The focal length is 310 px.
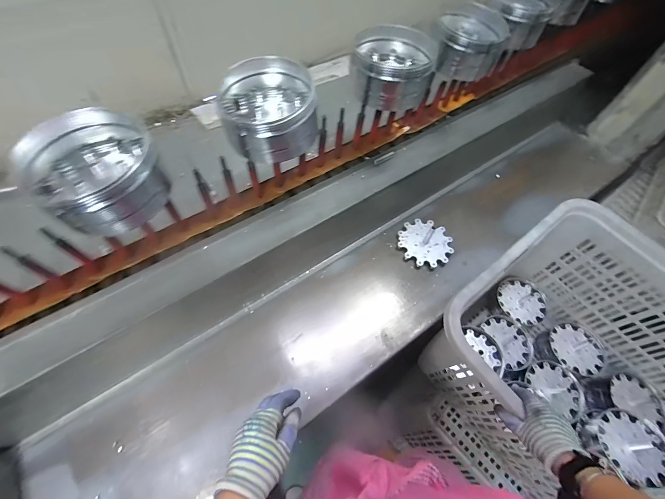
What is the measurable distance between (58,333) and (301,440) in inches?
41.92

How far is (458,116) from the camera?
37.09 inches

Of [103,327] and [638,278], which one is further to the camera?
[638,278]

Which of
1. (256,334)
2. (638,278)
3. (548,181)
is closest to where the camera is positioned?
(256,334)

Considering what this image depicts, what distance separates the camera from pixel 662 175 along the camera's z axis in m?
1.336

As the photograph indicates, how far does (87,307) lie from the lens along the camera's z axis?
0.557 metres

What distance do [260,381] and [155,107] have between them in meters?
0.718

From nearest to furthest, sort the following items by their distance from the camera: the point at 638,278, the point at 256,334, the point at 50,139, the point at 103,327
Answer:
the point at 50,139, the point at 103,327, the point at 256,334, the point at 638,278

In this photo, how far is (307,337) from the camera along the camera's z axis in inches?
28.02

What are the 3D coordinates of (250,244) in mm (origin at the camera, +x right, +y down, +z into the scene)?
(-204, -12, 764)

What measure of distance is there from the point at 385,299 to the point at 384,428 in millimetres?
758

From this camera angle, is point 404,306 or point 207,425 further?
point 404,306

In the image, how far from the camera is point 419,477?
1.287 feet

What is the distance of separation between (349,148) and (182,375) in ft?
2.094

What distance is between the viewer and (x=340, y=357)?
0.697 metres

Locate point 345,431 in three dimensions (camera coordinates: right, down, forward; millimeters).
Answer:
(56, 798, 1344)

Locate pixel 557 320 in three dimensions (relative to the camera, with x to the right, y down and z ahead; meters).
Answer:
(0.822, 0.261, 1.121)

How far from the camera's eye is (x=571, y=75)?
1144 millimetres

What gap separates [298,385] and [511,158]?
40.65 inches

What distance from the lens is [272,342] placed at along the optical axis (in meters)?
0.706

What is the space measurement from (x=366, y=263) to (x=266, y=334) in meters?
0.310

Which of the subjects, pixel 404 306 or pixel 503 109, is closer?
pixel 404 306

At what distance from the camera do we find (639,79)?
1130mm
